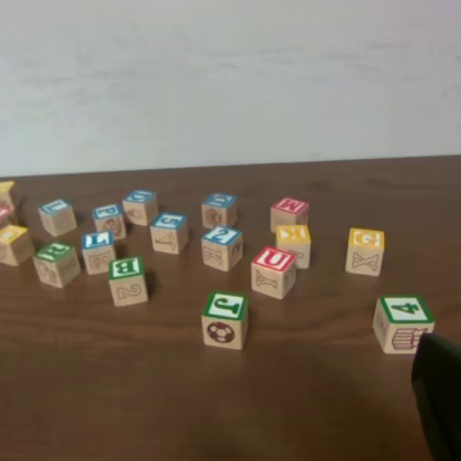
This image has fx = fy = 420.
<question>The block at [404, 319]: how far in front of the fingers, along the direction the hand points in centimeters? Just the number.</question>
<answer>16.8</answer>
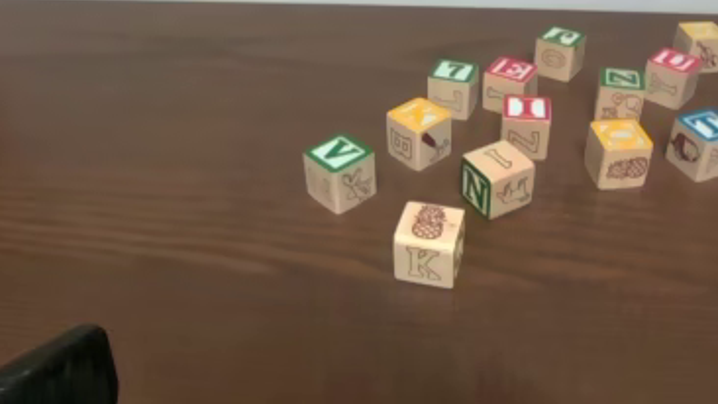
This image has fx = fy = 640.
<question>The cube at [497, 167]: how far in front of the fingers, along the direction the hand points in centimeters? Just the number.</question>
<answer>23.7</answer>
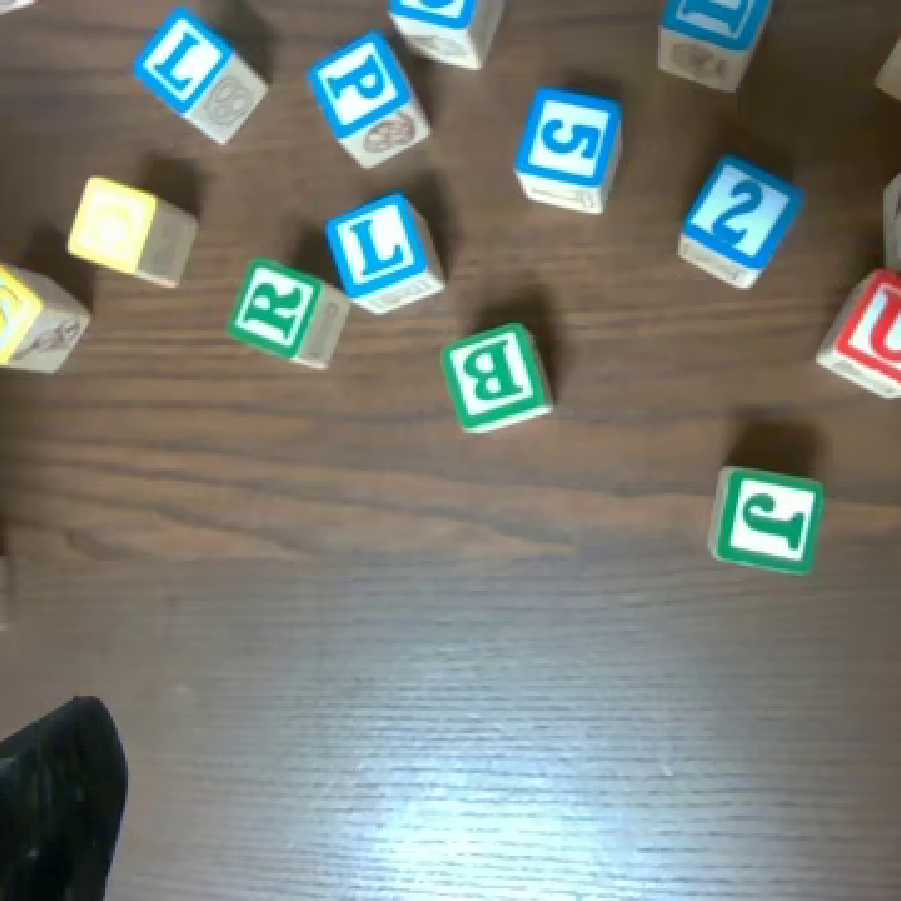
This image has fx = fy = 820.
<question>The cube at [749, 203]: how far in front of the fingers, along the direction the hand points in centimeters? Just the number.</question>
<answer>19.9</answer>
